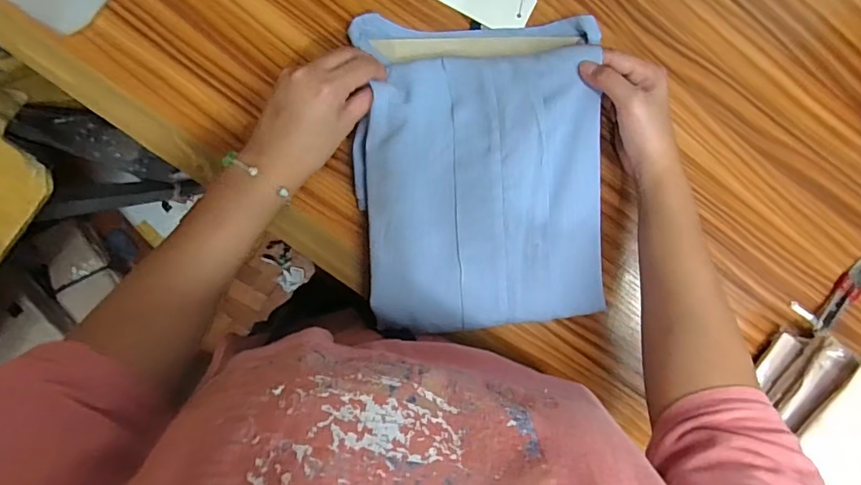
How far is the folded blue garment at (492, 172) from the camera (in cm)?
44.1
